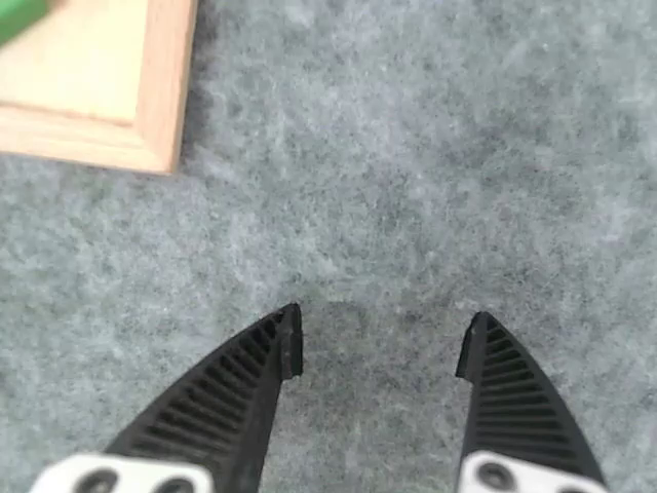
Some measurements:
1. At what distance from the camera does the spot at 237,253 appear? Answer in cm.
12.4 cm
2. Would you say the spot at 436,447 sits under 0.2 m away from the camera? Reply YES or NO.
YES
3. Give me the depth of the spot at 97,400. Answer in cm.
11.9 cm
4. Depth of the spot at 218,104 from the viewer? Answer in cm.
12.1 cm
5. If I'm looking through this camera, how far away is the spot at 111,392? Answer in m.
0.120 m
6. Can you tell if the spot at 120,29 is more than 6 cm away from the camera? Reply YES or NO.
YES
